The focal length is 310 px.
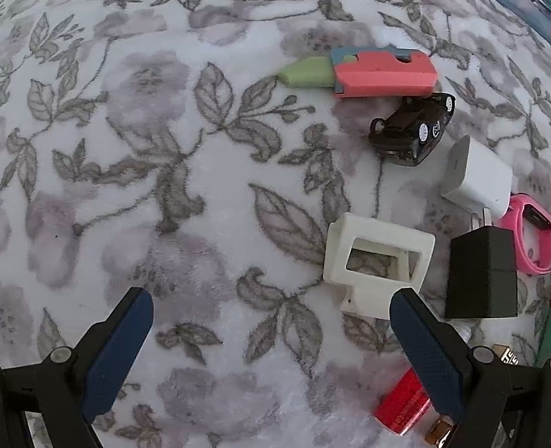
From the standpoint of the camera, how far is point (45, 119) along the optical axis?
16.7cm

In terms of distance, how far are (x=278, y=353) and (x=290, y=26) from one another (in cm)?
21.6

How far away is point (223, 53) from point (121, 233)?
0.441 feet

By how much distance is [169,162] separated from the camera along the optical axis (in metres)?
0.167

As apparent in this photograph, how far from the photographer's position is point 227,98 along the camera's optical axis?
6.98 inches

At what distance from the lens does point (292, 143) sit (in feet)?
0.572

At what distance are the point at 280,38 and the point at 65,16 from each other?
0.213 meters

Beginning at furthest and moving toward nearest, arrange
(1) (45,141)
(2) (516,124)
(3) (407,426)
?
(2) (516,124), (1) (45,141), (3) (407,426)

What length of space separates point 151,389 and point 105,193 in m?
0.116

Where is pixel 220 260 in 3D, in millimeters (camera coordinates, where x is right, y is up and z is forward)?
(-29, -19, 159)

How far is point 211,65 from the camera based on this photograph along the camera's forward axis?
0.181 m

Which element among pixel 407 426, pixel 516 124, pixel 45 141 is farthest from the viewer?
pixel 516 124

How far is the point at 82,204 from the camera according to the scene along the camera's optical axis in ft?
0.520

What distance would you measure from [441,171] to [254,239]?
0.420ft

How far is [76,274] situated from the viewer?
15.1cm

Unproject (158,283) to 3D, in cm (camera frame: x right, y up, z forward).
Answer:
(-6.3, -3.2, 15.4)

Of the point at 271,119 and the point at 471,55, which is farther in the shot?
the point at 471,55

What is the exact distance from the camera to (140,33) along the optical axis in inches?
7.26

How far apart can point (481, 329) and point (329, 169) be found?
0.147 m

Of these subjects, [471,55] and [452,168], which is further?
[471,55]

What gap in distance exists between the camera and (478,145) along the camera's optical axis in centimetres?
15.6

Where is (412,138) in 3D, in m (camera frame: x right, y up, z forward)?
(0.072, 0.044, 0.145)

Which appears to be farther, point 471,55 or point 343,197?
point 471,55
